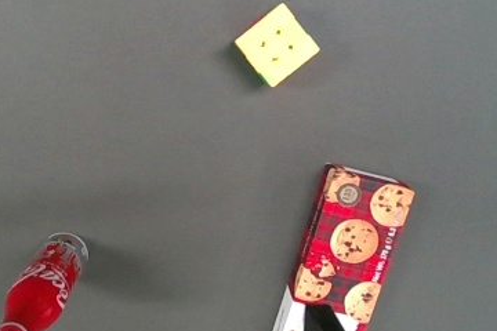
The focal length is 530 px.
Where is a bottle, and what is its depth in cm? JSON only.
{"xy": [37, 295], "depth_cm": 47.8}
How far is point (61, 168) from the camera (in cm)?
57.7
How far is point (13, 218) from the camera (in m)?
0.589
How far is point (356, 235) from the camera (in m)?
0.540
